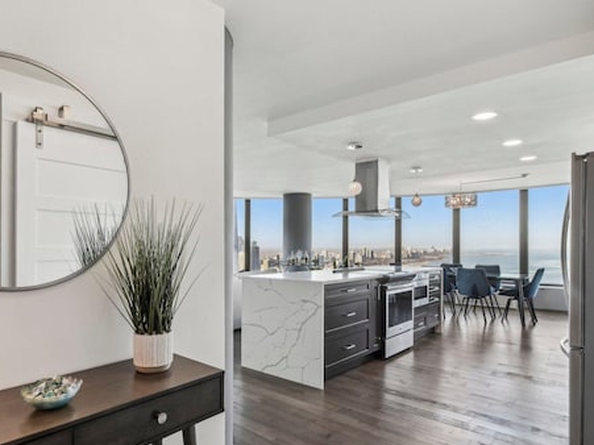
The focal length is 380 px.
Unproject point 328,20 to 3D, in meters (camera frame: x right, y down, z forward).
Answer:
(0.16, -1.13, 2.22)

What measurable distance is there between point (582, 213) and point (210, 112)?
2242mm

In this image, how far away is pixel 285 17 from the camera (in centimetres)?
217

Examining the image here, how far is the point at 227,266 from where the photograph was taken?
2109mm

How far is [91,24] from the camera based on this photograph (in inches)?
58.8

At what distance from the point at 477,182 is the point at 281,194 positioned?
386cm

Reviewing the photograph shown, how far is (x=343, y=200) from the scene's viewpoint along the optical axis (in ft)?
33.1

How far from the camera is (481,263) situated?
8.60m

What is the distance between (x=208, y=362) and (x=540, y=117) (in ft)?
11.6

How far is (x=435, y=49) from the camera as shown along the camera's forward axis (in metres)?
2.63

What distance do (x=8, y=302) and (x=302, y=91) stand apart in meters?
2.63

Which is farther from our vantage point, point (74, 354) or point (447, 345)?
point (447, 345)

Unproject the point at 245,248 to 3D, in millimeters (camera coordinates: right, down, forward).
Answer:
(-1339, 662, 9506)

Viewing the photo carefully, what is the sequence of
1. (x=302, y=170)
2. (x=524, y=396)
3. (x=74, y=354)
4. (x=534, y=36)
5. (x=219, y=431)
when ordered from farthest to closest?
(x=302, y=170)
(x=524, y=396)
(x=534, y=36)
(x=219, y=431)
(x=74, y=354)

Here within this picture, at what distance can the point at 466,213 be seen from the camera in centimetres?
887

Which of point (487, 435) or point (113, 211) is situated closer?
point (113, 211)

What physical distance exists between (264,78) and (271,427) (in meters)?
2.56

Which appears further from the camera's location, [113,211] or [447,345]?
[447,345]

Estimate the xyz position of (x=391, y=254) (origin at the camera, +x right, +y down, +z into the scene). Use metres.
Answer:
(2.23, 0.80, 9.44)

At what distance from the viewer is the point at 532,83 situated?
291cm

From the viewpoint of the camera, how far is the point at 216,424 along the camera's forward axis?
1883 millimetres

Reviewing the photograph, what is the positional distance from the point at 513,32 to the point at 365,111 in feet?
3.71

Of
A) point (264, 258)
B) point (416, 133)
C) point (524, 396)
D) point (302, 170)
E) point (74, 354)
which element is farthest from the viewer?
point (264, 258)
